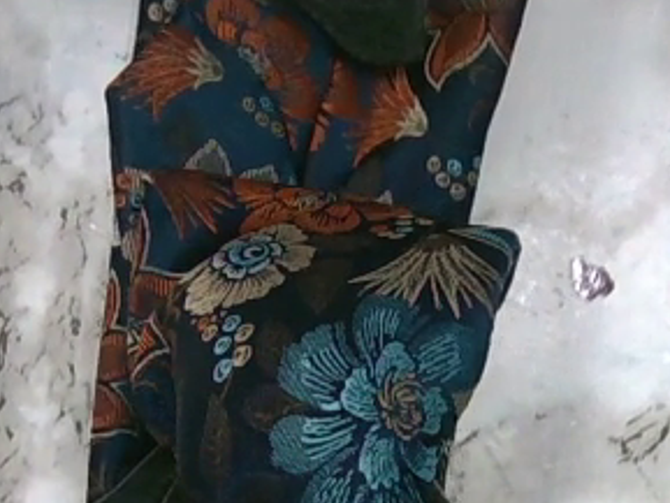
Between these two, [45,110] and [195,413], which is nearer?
[195,413]

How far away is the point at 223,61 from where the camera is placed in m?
0.169

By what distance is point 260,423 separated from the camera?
0.343 feet

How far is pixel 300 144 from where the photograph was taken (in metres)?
0.167

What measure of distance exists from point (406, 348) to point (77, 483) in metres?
0.090

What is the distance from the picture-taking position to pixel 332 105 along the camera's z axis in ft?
0.550

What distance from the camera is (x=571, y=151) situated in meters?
0.188

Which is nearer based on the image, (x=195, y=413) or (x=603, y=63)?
(x=195, y=413)

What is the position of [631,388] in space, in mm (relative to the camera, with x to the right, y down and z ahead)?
(60, 28, 181)

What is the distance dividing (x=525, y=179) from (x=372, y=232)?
0.232 feet

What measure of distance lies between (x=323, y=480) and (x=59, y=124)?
10.7cm

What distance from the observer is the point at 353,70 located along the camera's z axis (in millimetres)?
169

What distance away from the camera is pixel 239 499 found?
103mm

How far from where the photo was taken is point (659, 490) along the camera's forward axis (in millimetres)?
178

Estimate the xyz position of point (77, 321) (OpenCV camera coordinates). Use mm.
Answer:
(-50, 14, 175)

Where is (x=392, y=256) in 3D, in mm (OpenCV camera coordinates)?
(8, 1, 119)

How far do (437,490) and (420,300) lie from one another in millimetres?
24

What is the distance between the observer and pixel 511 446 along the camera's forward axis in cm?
17.7

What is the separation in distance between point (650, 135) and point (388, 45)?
0.061m

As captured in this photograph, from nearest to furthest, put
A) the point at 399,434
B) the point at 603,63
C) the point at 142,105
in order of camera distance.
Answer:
the point at 399,434
the point at 142,105
the point at 603,63

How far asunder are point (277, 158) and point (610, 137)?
7.1cm

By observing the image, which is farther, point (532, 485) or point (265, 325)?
point (532, 485)

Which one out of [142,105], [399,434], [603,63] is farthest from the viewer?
[603,63]
